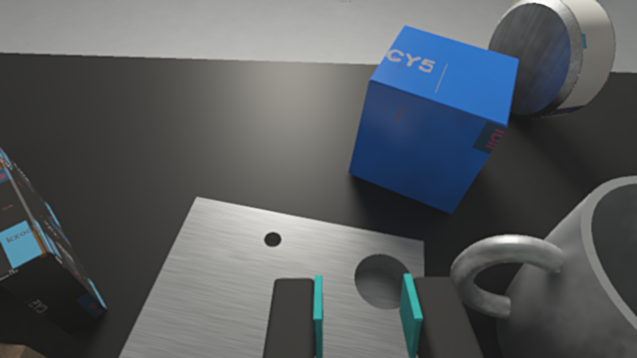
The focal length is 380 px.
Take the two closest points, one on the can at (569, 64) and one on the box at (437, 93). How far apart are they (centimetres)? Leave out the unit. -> 4.8
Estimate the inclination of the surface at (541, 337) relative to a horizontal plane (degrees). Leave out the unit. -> 86
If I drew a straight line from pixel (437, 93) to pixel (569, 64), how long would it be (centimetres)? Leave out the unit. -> 11.5
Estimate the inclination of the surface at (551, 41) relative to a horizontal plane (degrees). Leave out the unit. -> 90
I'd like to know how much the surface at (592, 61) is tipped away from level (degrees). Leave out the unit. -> 59
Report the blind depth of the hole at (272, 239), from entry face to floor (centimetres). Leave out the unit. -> 0.8
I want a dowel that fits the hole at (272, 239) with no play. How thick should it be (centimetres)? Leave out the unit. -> 0.9
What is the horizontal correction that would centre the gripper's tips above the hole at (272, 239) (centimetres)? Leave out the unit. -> 5.8
